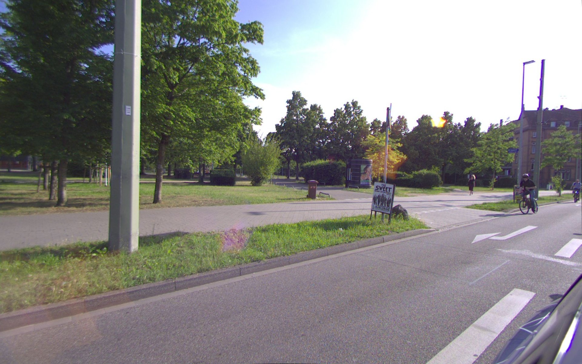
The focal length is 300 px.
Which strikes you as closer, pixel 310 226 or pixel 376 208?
pixel 310 226

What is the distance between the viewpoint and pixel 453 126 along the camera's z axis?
5538 cm

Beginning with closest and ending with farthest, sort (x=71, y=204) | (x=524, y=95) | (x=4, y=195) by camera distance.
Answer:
(x=71, y=204), (x=4, y=195), (x=524, y=95)

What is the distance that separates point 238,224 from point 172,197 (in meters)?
6.94

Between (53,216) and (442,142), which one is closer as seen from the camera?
(53,216)

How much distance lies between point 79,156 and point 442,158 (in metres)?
53.2

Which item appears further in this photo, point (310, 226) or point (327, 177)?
point (327, 177)

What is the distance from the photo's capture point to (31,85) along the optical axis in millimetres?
7908

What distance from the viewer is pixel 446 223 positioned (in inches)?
393

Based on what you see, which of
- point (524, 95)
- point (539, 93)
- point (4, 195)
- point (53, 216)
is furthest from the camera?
point (539, 93)

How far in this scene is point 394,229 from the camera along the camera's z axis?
319 inches

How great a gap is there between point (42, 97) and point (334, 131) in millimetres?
51996

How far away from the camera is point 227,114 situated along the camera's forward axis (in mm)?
11933

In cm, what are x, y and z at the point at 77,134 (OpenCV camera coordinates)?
(-630, -127, 905)

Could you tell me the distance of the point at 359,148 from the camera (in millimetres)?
49506

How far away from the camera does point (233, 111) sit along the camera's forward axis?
1165 cm

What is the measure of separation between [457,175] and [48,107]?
73.0 metres

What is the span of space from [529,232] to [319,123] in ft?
155

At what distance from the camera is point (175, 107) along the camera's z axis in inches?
387

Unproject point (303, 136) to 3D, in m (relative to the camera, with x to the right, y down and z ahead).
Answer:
(2.80, -6.89, 51.03)

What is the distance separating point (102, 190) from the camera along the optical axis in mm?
17146

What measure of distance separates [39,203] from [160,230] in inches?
242

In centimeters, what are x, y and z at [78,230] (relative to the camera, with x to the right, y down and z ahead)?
(-433, 103, 622)
